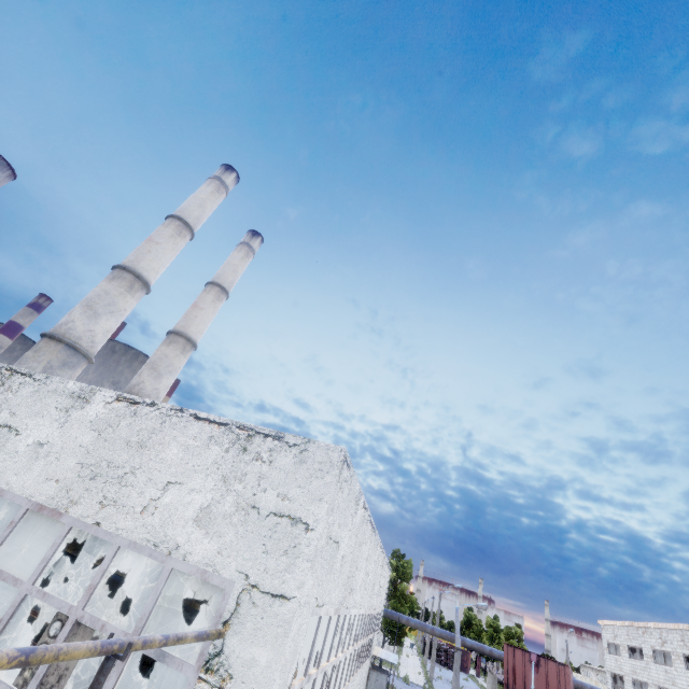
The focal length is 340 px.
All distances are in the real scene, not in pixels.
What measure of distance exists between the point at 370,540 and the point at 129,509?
30.3 ft

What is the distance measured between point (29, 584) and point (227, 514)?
3.90 metres

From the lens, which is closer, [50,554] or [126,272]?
[50,554]

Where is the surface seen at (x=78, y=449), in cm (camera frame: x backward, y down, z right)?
(-818, 249, -633)

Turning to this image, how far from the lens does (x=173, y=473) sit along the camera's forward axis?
7473 mm

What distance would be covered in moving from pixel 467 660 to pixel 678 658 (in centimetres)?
4710

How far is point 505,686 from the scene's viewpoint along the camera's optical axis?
17422 mm

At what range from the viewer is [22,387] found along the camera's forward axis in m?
9.68

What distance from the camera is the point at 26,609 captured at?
658cm

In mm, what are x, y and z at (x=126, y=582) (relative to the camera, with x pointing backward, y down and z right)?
(-11805, 8171, -7470)

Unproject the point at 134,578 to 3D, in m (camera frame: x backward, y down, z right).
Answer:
(-7.00, 4.76, -4.28)

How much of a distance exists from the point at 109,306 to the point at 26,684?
2061cm

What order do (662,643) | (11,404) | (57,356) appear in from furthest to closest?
(662,643)
(57,356)
(11,404)

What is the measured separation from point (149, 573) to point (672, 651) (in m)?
41.9

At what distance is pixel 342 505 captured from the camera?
7.80m

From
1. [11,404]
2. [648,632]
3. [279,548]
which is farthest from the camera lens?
[648,632]

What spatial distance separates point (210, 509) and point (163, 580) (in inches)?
52.3

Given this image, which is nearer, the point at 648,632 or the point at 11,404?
the point at 11,404

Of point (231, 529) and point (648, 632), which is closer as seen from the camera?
point (231, 529)

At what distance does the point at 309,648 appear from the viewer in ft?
24.0

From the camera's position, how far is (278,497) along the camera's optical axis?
6840 mm

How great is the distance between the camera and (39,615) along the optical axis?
21.3 ft

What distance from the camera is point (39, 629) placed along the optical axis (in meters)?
10.4
